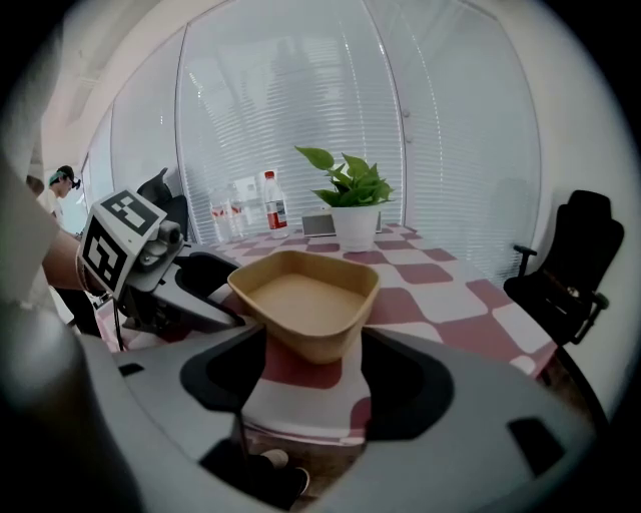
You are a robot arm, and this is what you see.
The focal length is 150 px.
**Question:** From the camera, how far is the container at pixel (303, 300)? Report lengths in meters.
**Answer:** 0.188 metres.

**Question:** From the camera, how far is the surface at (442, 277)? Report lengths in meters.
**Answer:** 0.194 metres.

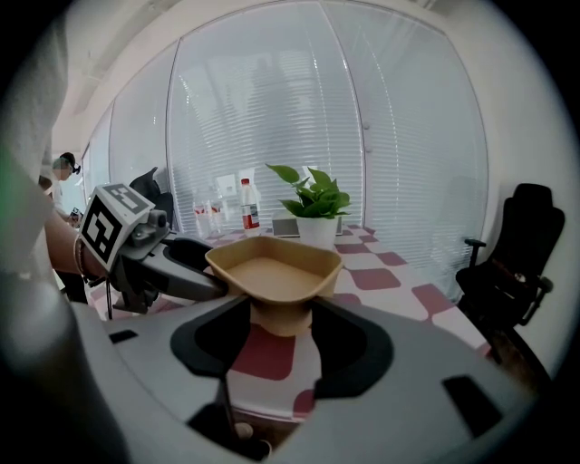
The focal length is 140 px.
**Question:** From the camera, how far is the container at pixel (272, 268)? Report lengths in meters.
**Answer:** 0.172 metres.

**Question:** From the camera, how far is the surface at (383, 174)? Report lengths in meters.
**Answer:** 0.507 metres.

